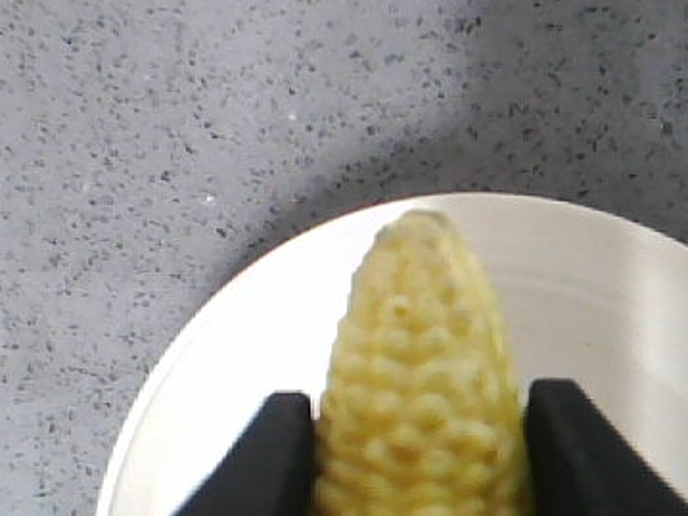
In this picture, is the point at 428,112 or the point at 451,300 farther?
the point at 428,112

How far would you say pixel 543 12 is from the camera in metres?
0.23

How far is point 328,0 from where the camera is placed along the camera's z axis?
24.7cm

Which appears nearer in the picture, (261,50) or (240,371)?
(240,371)

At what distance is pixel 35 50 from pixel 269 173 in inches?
3.28

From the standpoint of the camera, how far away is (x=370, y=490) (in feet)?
0.33

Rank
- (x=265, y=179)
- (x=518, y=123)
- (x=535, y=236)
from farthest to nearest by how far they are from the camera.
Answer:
1. (x=265, y=179)
2. (x=518, y=123)
3. (x=535, y=236)

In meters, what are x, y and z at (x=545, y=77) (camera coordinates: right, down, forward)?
(0.049, -0.044, 0.225)

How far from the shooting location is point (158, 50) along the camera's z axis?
0.26 m

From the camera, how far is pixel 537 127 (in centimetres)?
22.6

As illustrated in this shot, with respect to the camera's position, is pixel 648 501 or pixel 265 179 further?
pixel 265 179

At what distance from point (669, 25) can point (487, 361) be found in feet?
0.47

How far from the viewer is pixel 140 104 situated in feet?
0.87

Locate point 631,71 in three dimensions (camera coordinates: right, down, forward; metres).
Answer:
(0.068, -0.044, 0.218)

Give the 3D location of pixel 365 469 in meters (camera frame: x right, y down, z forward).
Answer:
(0.002, 0.022, 0.101)

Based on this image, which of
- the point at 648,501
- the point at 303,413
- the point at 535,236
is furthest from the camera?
the point at 535,236

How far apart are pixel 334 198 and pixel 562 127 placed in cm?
6.1

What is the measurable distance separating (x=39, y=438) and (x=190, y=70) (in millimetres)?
110

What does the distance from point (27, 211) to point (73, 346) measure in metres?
0.04

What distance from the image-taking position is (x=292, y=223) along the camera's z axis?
0.25 m

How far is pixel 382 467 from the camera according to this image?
0.330ft

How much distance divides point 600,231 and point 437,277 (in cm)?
10.1

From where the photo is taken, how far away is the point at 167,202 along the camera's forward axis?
0.859ft
